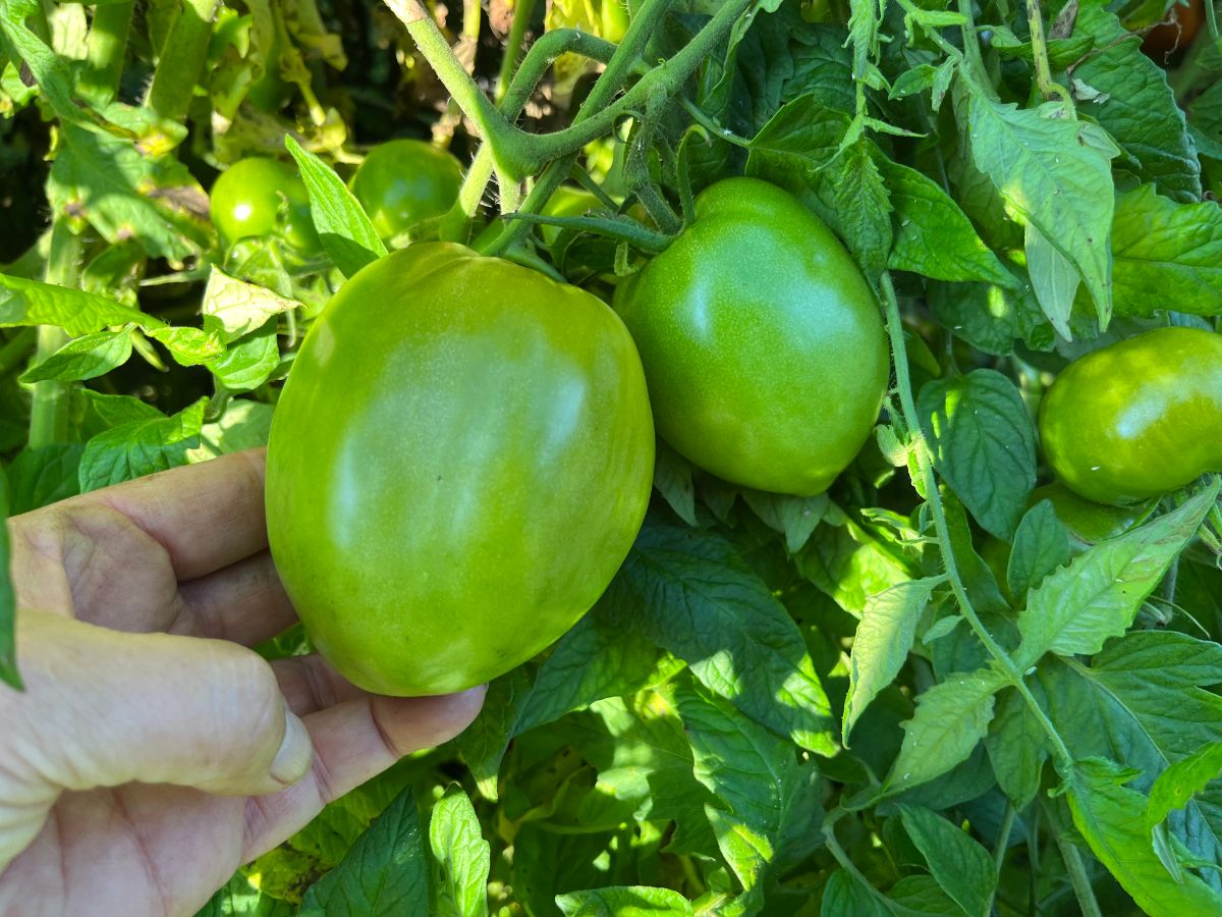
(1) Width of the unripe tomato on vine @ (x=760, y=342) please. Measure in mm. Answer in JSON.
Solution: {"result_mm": 61}
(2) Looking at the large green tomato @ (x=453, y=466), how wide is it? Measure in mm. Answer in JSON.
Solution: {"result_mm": 87}
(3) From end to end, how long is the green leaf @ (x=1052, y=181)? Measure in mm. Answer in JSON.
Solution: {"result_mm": 62}
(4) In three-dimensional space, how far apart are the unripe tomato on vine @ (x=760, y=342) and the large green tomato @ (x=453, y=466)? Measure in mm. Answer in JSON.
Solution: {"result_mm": 87}
